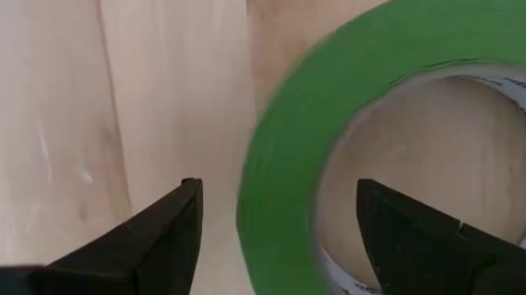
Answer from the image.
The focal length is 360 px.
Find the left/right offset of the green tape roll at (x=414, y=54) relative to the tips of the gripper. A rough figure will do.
Right: 3 centimeters.
